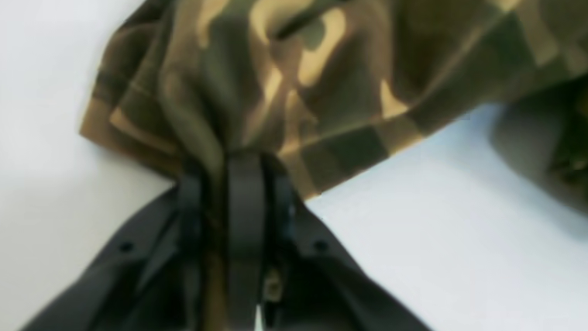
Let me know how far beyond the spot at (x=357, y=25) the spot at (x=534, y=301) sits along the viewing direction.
2.3 centimetres.
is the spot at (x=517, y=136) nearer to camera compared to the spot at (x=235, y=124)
No.
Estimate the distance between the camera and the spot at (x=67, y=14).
13.4 centimetres.
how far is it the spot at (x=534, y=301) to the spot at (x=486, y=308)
1.6 centimetres.
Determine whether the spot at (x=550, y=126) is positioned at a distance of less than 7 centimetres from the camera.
No.
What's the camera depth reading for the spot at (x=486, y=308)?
13.6 centimetres.
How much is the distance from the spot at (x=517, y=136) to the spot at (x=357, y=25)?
7.2 centimetres.
